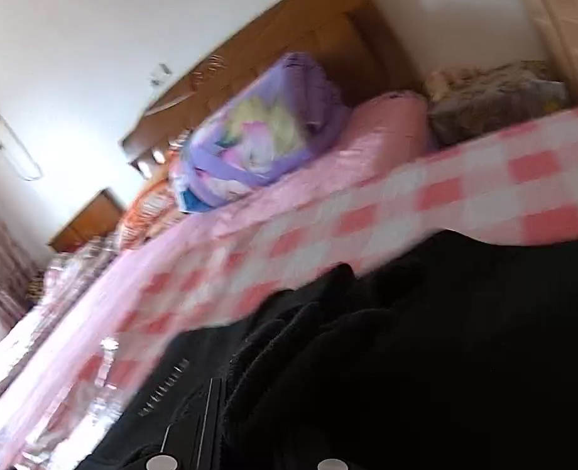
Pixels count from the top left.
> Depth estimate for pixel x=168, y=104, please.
approx. 2.05 m
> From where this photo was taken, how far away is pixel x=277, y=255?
approx. 0.53 m
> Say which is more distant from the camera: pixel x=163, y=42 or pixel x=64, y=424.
pixel x=163, y=42
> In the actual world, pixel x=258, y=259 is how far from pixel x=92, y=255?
approx. 2.78 m
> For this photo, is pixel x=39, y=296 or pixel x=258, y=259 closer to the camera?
pixel x=258, y=259
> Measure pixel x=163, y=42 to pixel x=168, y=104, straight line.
approx. 0.37 m
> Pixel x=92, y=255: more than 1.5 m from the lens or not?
yep
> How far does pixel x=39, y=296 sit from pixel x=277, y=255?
approx. 4.06 m
